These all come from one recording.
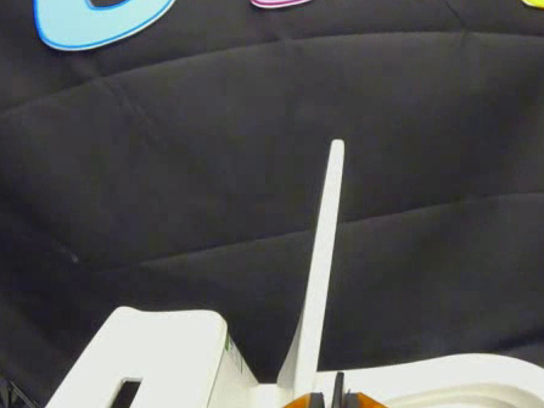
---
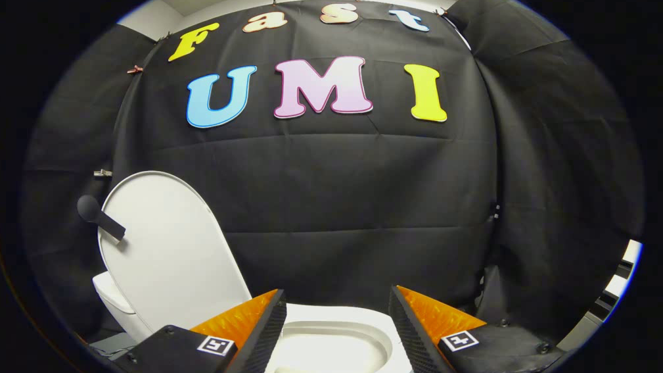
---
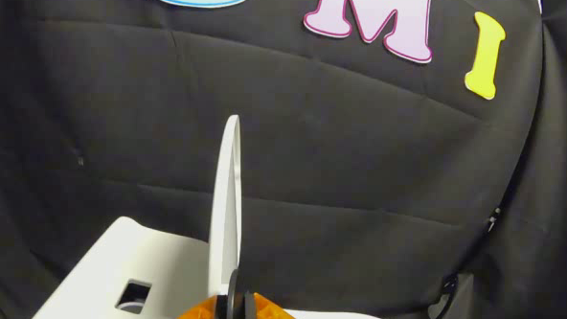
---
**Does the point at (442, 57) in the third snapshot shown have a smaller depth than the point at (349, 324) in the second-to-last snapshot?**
Nope.

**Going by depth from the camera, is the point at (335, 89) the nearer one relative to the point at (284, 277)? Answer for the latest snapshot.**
Yep.

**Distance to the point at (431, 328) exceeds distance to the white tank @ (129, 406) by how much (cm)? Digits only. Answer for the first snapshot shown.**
46.4

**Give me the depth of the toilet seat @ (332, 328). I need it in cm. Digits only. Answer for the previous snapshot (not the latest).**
42.7

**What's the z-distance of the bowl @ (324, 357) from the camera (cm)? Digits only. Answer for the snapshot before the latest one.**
35.9

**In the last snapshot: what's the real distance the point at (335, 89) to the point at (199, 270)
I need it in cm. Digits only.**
54.9

